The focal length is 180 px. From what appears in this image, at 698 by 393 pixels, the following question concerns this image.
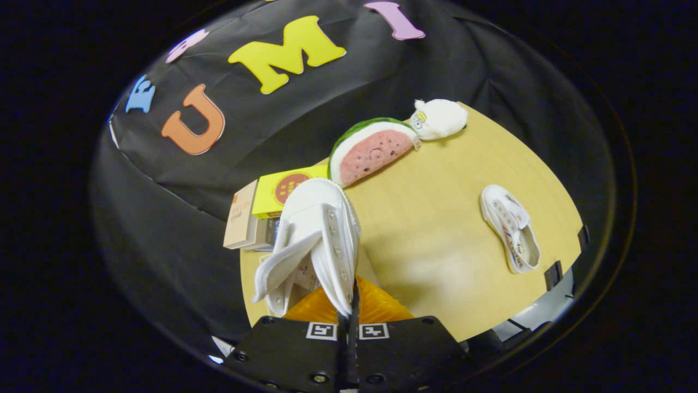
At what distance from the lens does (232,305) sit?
0.615 m

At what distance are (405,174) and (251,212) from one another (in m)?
0.500

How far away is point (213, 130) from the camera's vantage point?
1.578 ft

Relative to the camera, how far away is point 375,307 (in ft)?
0.292

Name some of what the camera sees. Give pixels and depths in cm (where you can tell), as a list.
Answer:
- orange translucent storage box [376,308]: 8.7 cm
- white plush [439,118]: 41.6 cm
- white shoe [319,239]
- yellow carton [281,190]: 51.7 cm
- watermelon-slice plush [371,153]: 45.3 cm
- tan carton [240,215]: 52.2 cm

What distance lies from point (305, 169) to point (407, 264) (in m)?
0.450

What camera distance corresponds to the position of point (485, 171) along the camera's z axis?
374 mm

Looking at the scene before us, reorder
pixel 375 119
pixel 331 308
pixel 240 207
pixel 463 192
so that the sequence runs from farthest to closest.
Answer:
pixel 240 207
pixel 375 119
pixel 463 192
pixel 331 308

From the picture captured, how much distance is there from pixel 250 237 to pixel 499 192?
68.2cm

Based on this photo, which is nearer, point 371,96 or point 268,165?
point 371,96

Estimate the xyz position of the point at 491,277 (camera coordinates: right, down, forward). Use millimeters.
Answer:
(295, 191, 250)

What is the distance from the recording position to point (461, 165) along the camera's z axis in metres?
0.418

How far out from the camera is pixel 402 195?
45.9 cm

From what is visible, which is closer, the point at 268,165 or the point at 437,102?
the point at 437,102

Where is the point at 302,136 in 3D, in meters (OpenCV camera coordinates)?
(-0.209, -0.291, 0.650)

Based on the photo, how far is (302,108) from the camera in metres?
0.555

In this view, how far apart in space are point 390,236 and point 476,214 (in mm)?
225

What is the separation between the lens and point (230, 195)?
746mm
